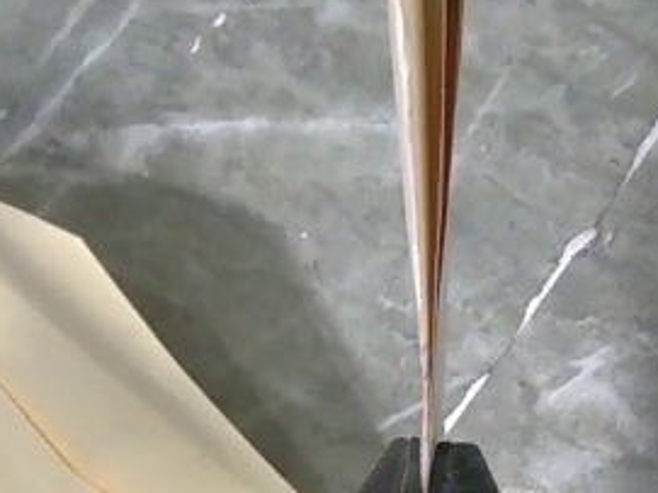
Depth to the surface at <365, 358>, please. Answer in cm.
25.2 centimetres
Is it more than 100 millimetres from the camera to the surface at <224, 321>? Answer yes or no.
yes
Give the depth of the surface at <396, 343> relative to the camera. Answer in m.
0.248 metres
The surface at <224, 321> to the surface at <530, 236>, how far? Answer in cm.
8.5 centimetres
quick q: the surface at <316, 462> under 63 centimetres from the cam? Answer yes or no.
yes
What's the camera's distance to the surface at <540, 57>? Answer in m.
0.231 metres
